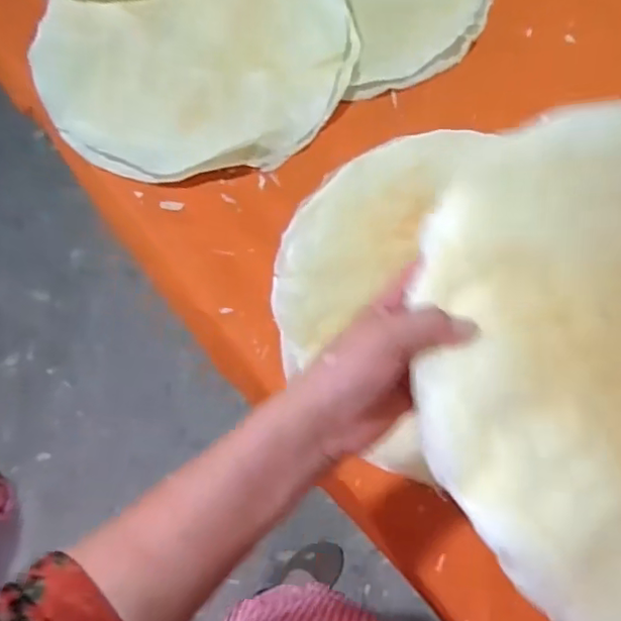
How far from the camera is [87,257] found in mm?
1544

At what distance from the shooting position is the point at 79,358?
1474 mm

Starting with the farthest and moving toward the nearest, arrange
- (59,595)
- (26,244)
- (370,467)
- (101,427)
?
(26,244) → (101,427) → (370,467) → (59,595)

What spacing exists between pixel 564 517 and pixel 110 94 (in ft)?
2.10

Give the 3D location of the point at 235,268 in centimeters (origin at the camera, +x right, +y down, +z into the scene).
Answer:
(-7.8, -4.4, 62.2)

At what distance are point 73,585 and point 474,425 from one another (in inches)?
9.34

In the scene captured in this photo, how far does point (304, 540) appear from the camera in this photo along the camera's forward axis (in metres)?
1.25

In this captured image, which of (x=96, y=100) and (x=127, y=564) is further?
(x=96, y=100)

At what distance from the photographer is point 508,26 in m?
0.73

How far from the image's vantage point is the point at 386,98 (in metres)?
0.70

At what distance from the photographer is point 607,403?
349 mm

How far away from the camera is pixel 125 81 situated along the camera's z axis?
69.7 centimetres

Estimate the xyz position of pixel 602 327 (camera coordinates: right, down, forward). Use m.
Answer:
(0.186, 0.011, 0.364)

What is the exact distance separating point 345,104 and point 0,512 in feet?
3.82

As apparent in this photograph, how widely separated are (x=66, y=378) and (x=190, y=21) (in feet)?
3.26

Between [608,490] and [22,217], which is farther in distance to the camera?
[22,217]

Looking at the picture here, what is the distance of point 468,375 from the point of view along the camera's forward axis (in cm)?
34.2

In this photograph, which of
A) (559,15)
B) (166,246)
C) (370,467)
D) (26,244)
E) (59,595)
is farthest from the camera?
(26,244)

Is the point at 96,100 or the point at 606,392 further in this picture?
the point at 96,100

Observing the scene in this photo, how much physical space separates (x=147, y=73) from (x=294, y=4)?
0.19 metres

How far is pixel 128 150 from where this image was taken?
2.166 feet

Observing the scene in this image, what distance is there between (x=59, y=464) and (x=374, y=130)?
1.08 meters

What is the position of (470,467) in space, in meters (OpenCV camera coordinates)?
(0.090, 0.088, 0.321)
